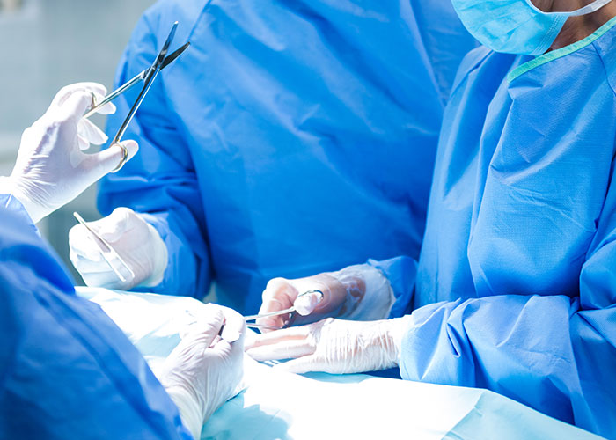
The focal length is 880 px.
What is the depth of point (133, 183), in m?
1.401
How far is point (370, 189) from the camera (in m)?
1.401
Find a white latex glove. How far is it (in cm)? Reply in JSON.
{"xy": [333, 347], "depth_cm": 111.9}
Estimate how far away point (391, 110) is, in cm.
136.6
